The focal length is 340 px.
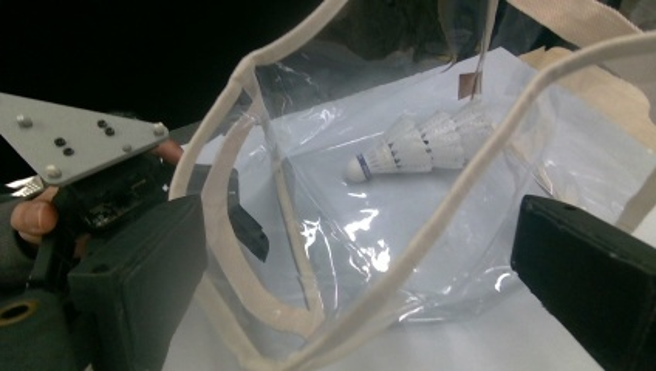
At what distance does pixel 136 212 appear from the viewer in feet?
0.716

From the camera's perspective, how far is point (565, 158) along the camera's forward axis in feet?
1.090

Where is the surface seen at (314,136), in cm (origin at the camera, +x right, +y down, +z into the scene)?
(-1.5, -5.8, 40.4)

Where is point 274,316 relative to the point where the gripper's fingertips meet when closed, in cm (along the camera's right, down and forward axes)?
(-3.7, 6.4, 6.7)

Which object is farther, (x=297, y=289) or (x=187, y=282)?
(x=297, y=289)

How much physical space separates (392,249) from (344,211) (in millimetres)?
61

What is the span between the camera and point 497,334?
9.55 inches

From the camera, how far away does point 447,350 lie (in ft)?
0.791

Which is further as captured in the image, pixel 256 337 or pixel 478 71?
pixel 478 71

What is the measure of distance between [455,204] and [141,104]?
4.199 ft

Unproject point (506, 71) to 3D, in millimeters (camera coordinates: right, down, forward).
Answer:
(234, -148, 436)

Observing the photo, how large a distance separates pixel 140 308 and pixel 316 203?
0.279 meters

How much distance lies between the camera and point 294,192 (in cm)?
34.9

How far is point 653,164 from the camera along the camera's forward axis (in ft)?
1.027

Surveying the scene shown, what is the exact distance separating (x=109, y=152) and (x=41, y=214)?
57 millimetres

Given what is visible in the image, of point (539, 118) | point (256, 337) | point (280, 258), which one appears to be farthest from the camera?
point (539, 118)

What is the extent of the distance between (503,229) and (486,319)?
83 millimetres

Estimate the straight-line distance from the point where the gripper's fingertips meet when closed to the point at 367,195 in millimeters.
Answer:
229

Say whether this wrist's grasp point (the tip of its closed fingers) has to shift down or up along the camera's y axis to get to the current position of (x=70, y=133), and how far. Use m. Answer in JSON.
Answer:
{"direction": "up", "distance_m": 0.034}

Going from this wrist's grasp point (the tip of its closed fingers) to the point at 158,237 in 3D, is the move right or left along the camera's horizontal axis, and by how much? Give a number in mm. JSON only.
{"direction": "left", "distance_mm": 43}

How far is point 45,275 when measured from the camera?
0.608ft

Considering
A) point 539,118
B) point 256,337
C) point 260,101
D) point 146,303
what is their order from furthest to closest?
1. point 539,118
2. point 256,337
3. point 260,101
4. point 146,303

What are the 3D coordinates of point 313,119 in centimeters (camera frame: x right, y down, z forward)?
(-1.8, -8.2, 42.3)

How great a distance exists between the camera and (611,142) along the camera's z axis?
13.26 inches

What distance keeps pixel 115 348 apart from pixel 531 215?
9.4 cm

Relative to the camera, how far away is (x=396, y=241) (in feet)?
0.986

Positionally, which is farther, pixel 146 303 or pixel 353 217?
pixel 353 217
